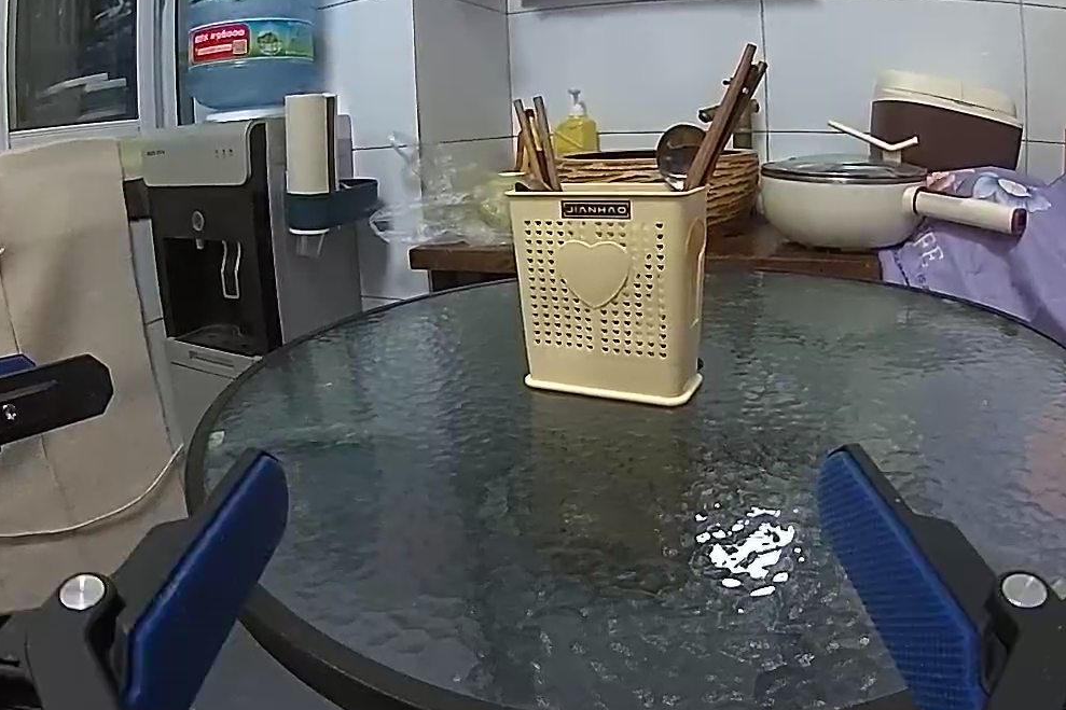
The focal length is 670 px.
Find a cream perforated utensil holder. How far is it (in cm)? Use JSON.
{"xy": [607, 302], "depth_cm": 47.8}
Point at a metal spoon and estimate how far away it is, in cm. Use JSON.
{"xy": [677, 156], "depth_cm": 48.8}
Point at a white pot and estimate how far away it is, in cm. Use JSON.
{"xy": [842, 199], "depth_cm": 90.8}
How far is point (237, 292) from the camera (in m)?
1.099
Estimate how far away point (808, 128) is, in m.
1.321
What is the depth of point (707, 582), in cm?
27.8
